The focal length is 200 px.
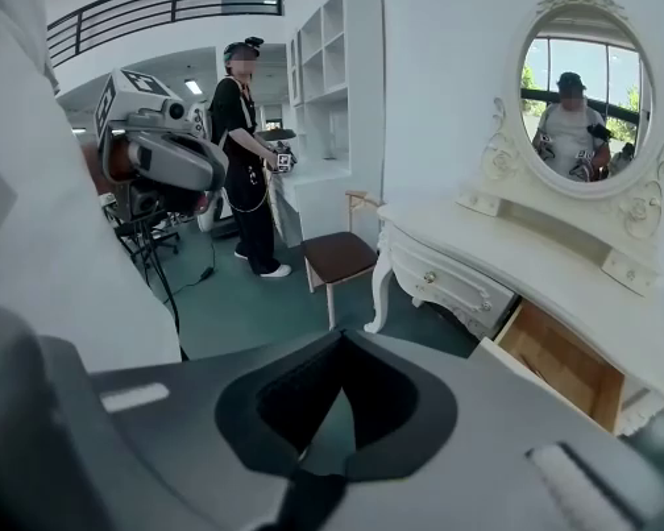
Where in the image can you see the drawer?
[561,360]

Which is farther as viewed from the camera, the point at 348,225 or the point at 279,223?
the point at 279,223

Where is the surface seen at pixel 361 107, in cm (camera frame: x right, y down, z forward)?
(14.5, -81.6, 83.2)

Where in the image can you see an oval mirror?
[581, 83]

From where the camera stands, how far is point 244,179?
106.9 centimetres

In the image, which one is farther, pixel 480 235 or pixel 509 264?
pixel 480 235

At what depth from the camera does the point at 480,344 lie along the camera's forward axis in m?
0.26

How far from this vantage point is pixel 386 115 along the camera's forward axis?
2.938 feet

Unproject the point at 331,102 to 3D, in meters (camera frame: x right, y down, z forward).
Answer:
(-0.020, -1.136, 1.120)

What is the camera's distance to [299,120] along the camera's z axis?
1356 mm

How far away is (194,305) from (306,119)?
1.57 metres

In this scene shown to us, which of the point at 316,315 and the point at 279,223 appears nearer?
the point at 316,315

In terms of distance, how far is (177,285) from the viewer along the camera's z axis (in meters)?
1.42

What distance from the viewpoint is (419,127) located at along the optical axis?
2.472ft

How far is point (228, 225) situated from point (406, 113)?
185.8cm

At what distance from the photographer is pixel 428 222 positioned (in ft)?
1.73

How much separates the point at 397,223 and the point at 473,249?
0.22m

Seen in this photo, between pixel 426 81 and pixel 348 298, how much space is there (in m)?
1.25

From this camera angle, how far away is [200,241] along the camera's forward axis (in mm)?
1916
